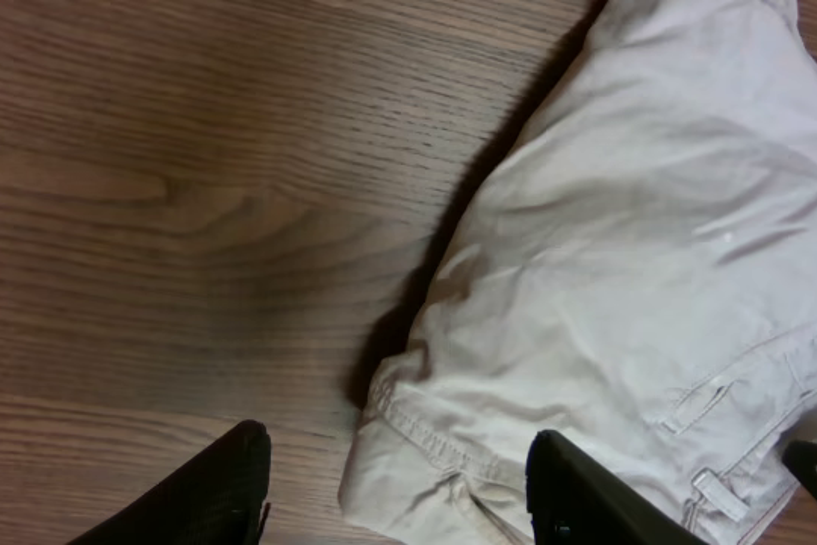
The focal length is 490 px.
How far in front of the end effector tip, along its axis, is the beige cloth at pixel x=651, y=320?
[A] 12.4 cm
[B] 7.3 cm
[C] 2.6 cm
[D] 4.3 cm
A
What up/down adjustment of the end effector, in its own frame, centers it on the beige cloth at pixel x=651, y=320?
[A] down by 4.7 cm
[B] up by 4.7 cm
A
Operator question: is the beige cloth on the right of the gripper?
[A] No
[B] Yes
B
